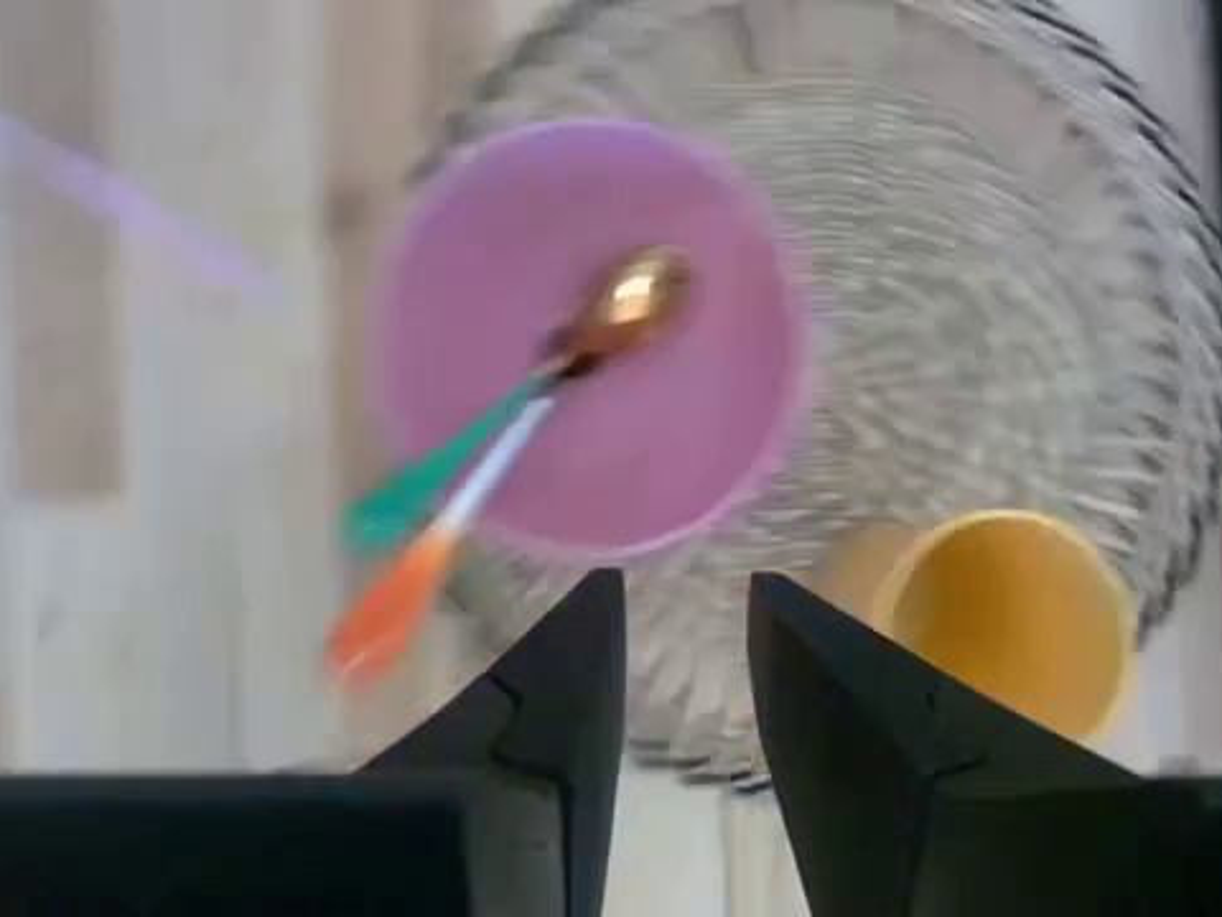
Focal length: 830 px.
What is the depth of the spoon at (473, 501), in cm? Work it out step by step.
True size ≈ 19.6 cm
Edges: (336, 671), (676, 251)
Apparent size = sqrt((676 - 336)^2 + (671 - 251)^2) = 540 px
Distance from the camera = focal length * true size / apparent size = 830 * 19.6 / 540 = 30.1 cm
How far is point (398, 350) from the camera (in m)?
0.294
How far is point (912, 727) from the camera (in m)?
0.065
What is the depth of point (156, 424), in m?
0.346
